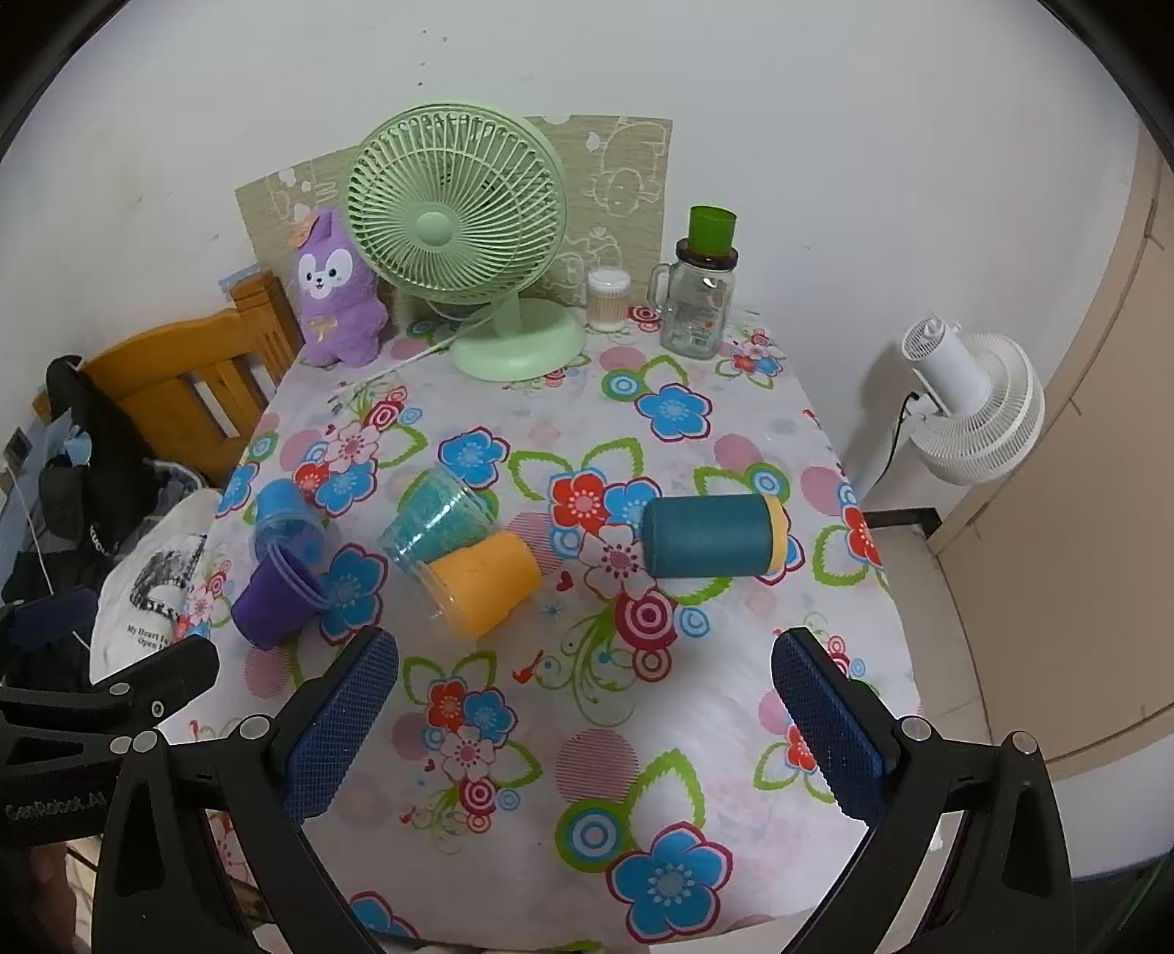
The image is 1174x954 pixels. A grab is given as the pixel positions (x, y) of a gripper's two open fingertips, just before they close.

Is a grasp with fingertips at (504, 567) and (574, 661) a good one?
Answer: No

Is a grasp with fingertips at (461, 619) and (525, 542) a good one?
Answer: No

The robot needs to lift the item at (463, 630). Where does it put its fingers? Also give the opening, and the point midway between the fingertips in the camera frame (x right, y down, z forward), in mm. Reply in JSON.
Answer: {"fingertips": [[450, 544], [511, 632]], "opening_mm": 86, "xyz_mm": [-75, 60, 312]}

